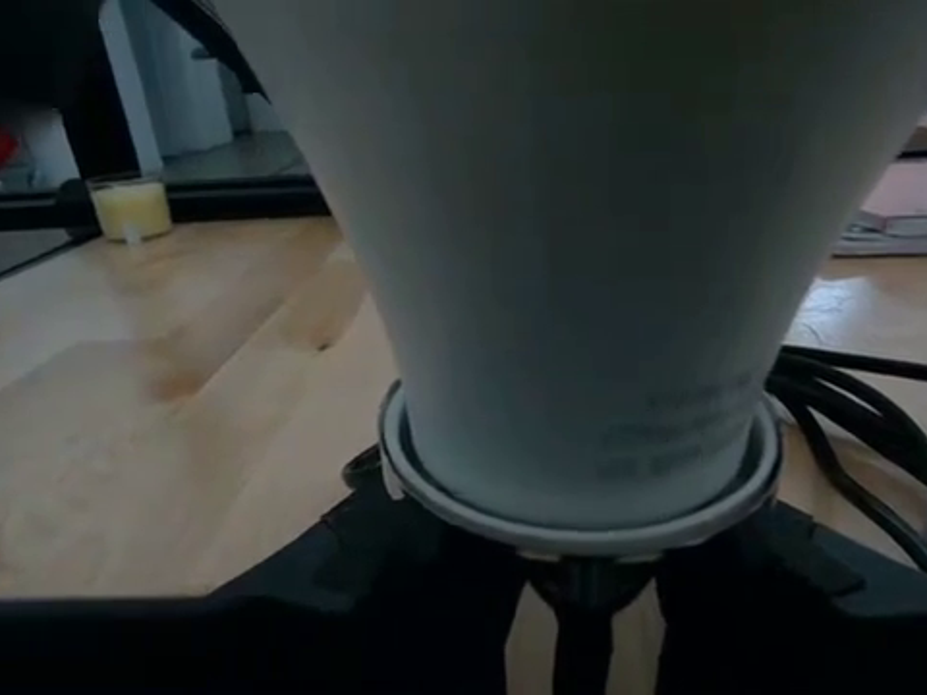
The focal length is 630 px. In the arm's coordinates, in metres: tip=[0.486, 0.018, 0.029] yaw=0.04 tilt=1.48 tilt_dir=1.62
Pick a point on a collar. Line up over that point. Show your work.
Collar: at (586, 539)
Where the gripper would land: (548, 635)
Gap right in the picture: about 0.000 m
Gap up in the picture: about -0.038 m (measured in the arm's xy plane; from this camera angle, the point appears above the landing spot)
Picture right, in the arm's axes = (cos(yaw), sin(yaw)) = (cos(0.04), sin(0.04)) = (0.999, 0.040)
Picture up, in the arm's axes = (-sin(yaw), cos(yaw)) = (-0.040, 0.999)
Move = gap right * picture right + gap up * picture up = 0.000 * (0.999, 0.040) + (-0.038) * (-0.040, 0.999) = (0.002, -0.038) m
New position = tip + move = (0.486, 0.018) + (0.002, -0.038) = (0.488, -0.020) m
Distance to move = sqrt(0.002^2 + (-0.038)^2) = 0.038 m
Lined up before moving (within 0.02 m)? 0.038 >= 0.02, so no
